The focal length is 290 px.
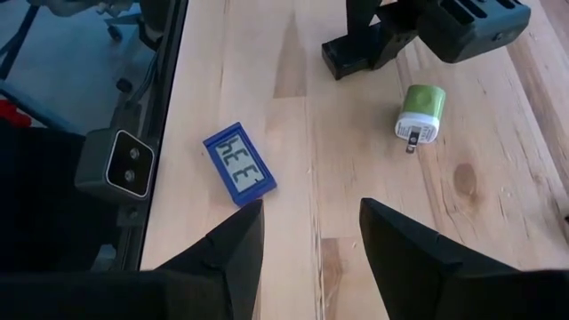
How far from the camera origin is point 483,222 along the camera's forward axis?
0.20 meters

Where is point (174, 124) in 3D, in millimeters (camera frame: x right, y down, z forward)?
(-108, -33, 268)

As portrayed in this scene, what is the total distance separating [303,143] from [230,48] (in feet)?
0.45

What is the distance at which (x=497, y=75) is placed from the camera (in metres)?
0.25

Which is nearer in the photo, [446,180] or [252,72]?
[446,180]

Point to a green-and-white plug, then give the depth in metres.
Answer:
(419, 113), 0.210 metres

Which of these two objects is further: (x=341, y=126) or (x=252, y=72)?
(x=252, y=72)

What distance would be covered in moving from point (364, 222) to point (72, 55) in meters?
1.99

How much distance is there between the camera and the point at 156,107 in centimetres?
27.9

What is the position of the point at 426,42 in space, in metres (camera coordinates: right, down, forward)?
(0.083, -0.072, 0.175)

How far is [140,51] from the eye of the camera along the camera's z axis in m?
1.50

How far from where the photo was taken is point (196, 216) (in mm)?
230

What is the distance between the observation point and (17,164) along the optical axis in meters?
0.48

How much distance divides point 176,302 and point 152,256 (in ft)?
0.69

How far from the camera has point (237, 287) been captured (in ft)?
0.23

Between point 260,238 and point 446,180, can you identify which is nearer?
point 260,238

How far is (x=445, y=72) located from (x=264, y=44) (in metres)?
0.17

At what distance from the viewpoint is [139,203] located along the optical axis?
0.761 ft
